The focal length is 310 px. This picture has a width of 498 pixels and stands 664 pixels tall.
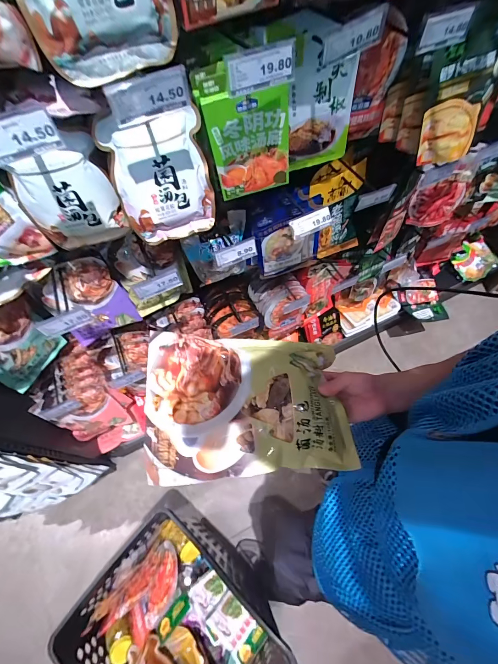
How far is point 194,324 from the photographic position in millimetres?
1113

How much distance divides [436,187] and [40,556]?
2025mm

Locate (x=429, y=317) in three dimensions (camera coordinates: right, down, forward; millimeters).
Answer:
(852, -66, 1455)

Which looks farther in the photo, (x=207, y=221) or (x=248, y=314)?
(x=248, y=314)

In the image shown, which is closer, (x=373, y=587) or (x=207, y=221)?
(x=373, y=587)

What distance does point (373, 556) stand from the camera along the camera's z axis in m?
0.392

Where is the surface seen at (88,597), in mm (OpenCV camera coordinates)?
(-412, 684, 789)

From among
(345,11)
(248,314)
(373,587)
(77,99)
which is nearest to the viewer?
(373,587)

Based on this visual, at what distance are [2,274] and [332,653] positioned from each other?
1.616 m

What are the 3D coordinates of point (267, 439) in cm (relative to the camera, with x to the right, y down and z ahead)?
(2.4, 13.8, 39.3)

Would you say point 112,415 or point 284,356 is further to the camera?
point 112,415

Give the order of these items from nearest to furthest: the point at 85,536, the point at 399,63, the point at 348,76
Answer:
the point at 348,76 → the point at 399,63 → the point at 85,536

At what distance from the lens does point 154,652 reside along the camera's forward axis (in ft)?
2.500

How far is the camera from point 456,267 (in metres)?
1.638

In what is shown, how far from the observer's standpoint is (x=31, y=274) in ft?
2.262

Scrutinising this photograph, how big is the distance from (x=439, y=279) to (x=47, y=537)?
7.071ft

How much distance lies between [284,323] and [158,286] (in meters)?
0.622

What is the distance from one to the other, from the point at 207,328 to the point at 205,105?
0.688 metres

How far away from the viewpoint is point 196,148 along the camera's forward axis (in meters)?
0.555

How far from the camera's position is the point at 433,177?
82.7 cm

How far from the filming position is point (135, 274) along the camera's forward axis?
2.849 feet

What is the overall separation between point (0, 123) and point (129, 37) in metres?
0.195

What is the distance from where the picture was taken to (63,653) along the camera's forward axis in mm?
720
